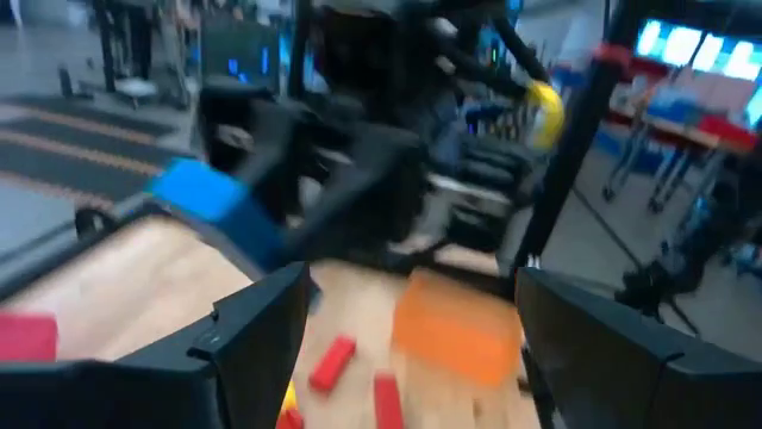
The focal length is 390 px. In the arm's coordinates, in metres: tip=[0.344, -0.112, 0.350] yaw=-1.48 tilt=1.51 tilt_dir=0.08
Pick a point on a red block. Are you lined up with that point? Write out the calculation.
Red block: at (326, 373)
Where the gripper would land, going straight down: below the image
Gap right in the image ≈ -0.017 m
Gap up in the image ≈ 0.280 m
Image right, in the arm's axes = (cos(yaw), sin(yaw)) = (cos(-1.48), sin(-1.48)) = (0.091, -0.996)
Image up, in the arm's axes = (-sin(yaw), cos(yaw)) = (0.996, 0.091)
Move = gap right × image right + gap up × image up = -0.017 × (0.091, -0.996) + 0.280 × (0.996, 0.091) = (0.277, 0.042) m
Goal = tip + move = (0.344, -0.112) + (0.277, 0.042) = (0.621, -0.070) m
Distance to move = √(0.277² + 0.042²) = 0.280 m
Lined up (within 0.02 m)? 0.280 ≥ 0.02, so no
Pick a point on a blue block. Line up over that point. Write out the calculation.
Blue block: at (205, 196)
Where the gripper would land, going straight down: below the image
Gap right in the image ≈ -0.064 m
Gap up in the image ≈ 0.009 m
Image right, in the arm's axes = (cos(yaw), sin(yaw)) = (cos(-1.48), sin(-1.48)) = (0.091, -0.996)
Image up, in the arm's axes = (-sin(yaw), cos(yaw)) = (0.996, 0.091)
Move = gap right × image right + gap up × image up = -0.064 × (0.091, -0.996) + 0.009 × (0.996, 0.091) = (0.003, 0.065) m
Goal = tip + move = (0.344, -0.112) + (0.003, 0.065) = (0.347, -0.047) m
Distance to move = √(0.003² + 0.065²) = 0.065 m
Lined up to begin with (within 0.02 m)? 0.065 ≥ 0.02, so no
